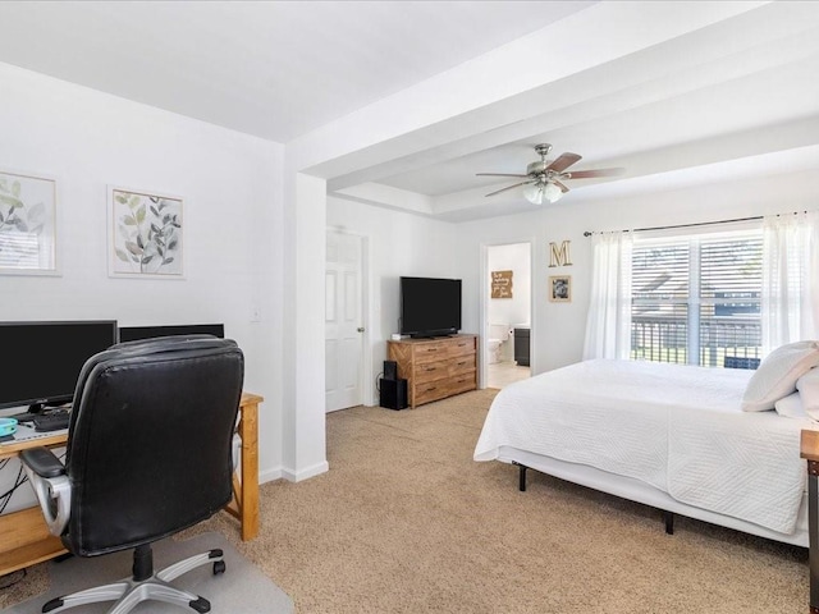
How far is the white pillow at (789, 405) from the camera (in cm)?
214.6
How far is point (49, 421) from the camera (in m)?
1.862
